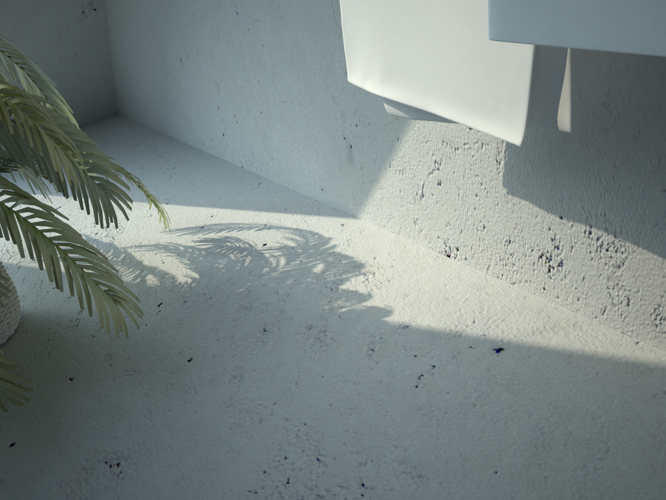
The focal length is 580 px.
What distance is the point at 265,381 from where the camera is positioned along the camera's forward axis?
122cm

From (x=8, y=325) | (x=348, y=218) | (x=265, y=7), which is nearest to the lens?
(x=8, y=325)

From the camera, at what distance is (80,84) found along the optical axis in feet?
8.94

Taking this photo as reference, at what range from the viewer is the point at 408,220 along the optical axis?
154 cm

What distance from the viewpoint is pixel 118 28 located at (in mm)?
2473

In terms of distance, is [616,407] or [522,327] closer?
[616,407]

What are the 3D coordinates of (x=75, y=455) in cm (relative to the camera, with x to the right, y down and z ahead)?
(-51, 40, 114)

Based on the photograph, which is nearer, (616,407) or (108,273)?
(616,407)

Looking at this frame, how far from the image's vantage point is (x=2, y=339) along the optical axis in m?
1.46

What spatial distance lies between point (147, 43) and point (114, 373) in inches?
59.3

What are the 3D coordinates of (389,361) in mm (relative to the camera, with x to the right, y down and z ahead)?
(119, 232, 1206)

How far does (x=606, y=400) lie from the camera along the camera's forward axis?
1.03 m

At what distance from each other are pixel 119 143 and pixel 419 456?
2.16 m

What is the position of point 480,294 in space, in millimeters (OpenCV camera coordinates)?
(341, 103, 1334)

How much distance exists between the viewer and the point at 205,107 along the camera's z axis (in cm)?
217

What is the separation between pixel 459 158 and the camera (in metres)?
1.28

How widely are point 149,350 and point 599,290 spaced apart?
1.01m

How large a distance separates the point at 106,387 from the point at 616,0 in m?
1.21

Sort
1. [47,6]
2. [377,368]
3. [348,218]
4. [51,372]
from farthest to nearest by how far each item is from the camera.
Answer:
[47,6] → [348,218] → [51,372] → [377,368]

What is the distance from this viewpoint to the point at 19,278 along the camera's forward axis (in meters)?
1.76

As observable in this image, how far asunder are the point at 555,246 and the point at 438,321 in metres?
0.29

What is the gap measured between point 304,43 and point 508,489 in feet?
3.80

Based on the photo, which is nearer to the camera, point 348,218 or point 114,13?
point 348,218
